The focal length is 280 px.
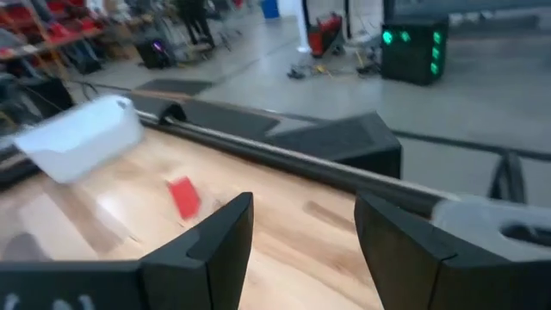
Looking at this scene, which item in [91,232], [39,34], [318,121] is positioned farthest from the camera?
[39,34]

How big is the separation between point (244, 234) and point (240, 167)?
35.1cm

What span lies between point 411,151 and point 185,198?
1.614 meters

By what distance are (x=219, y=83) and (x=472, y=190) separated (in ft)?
9.906

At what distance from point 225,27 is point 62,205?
6184mm

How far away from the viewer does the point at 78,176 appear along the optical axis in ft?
1.688

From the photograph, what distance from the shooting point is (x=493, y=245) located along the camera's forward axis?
0.192 m

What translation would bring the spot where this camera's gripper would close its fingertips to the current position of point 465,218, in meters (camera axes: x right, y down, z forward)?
(0.121, 0.025, 0.086)

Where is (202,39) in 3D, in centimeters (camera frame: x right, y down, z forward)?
(-132.1, -202.6, 479.4)

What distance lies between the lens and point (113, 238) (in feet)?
1.182

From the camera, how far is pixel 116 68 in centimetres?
529.9

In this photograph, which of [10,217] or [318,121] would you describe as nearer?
[10,217]

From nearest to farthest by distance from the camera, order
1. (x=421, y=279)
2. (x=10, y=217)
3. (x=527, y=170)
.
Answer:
1. (x=421, y=279)
2. (x=10, y=217)
3. (x=527, y=170)

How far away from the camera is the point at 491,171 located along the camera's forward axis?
1433mm

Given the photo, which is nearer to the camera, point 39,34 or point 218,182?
point 218,182

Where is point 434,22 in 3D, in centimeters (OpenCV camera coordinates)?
(118.8, -102.6, 211.8)

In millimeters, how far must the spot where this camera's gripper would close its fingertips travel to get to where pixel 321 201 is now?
235

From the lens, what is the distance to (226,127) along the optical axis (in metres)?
2.481

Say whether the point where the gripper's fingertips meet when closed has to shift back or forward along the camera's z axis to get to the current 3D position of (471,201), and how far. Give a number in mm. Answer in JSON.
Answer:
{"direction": "forward", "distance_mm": 83}

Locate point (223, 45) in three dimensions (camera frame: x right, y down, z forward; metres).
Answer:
(-1.032, -2.057, 5.136)

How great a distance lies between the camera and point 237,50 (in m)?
4.806

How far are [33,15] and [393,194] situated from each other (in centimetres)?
608.9

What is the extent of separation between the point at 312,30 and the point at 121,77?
3.528 meters

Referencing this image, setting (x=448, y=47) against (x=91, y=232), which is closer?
(x=91, y=232)

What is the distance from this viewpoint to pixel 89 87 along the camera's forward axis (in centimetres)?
444.7

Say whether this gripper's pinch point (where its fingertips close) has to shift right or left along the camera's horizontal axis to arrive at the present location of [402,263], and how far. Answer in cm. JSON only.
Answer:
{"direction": "right", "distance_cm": 2.1}

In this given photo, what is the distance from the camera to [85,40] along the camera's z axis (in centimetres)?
492.3
